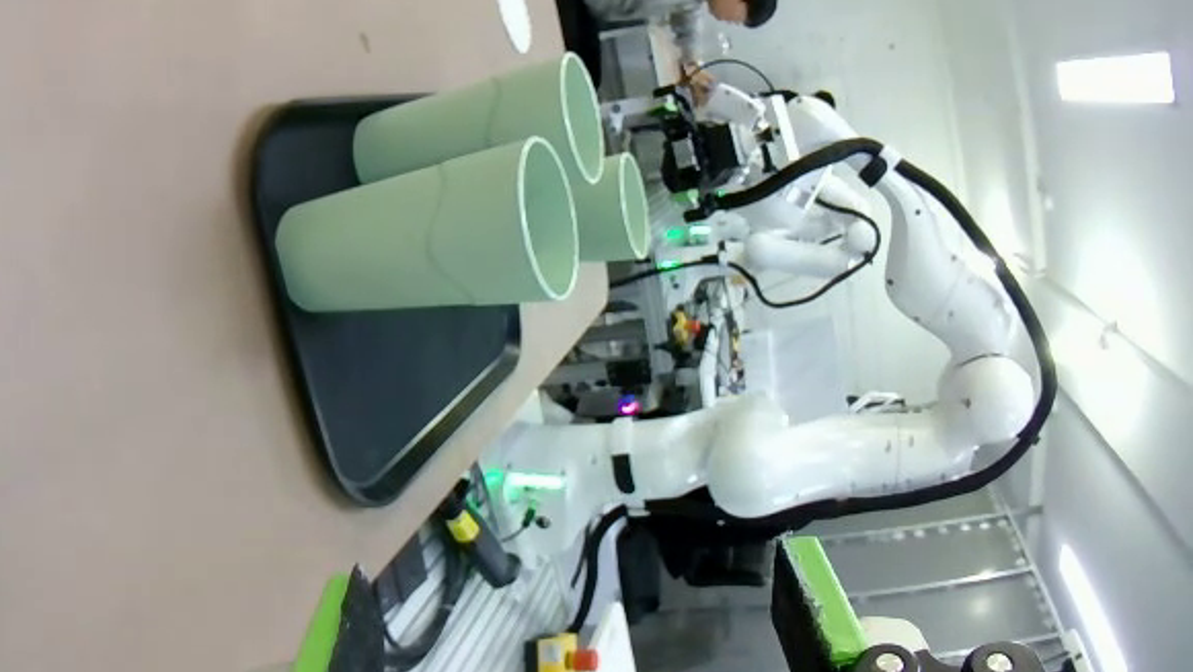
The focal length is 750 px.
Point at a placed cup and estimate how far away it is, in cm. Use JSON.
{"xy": [547, 99], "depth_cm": 43.6}
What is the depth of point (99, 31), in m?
0.30
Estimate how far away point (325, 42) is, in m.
0.48
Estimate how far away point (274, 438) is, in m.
0.40
